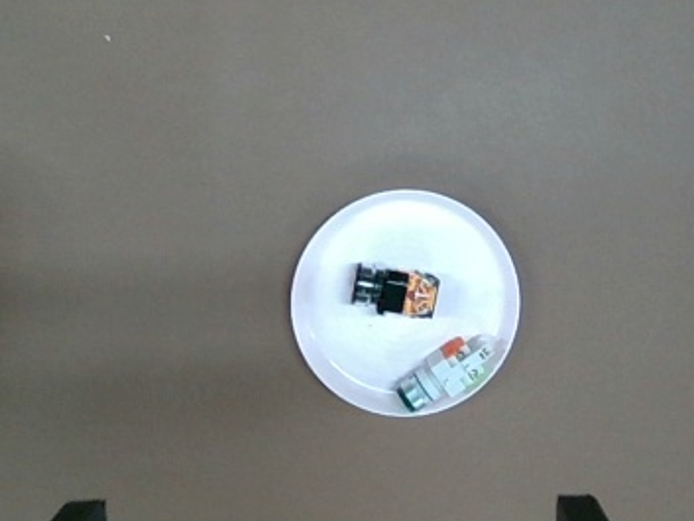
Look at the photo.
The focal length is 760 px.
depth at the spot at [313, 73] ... 613 millimetres
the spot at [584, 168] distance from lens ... 619 millimetres
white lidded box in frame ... no
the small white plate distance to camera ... 633 millimetres
